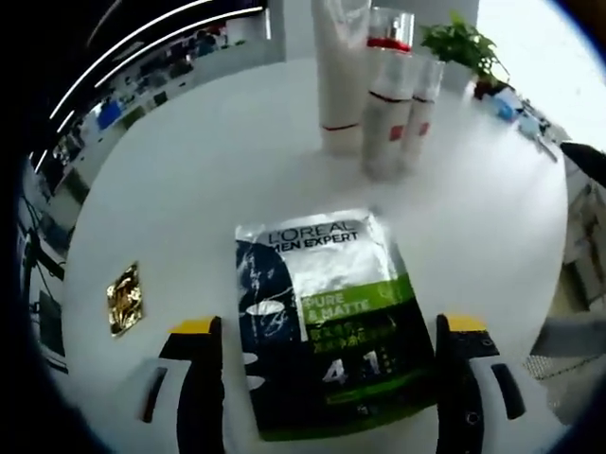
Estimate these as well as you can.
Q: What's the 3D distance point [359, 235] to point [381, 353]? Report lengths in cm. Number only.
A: 8.5
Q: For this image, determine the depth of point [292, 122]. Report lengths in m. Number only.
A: 0.257
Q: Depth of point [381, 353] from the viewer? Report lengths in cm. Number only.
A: 10.1
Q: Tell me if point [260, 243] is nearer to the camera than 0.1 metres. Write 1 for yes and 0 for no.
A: 0
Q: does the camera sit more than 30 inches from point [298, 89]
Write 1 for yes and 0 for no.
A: 0
